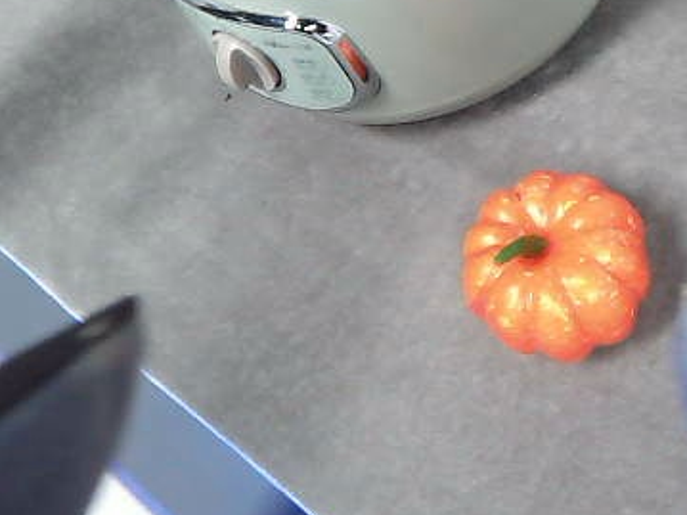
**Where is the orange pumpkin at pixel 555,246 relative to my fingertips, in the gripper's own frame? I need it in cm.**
It's 6.1 cm to the right, 9.5 cm down and 20.8 cm forward in the gripper's frame.

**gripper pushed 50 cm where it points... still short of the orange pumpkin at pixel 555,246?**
No.

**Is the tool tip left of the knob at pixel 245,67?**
No.

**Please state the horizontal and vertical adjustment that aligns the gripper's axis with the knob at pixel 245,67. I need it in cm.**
Aligning the claw with the knob at pixel 245,67 in the gripper's frame takes 8.0 cm to the left and 4.1 cm down.

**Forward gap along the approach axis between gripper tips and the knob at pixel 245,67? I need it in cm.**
Approx. 29.0 cm.

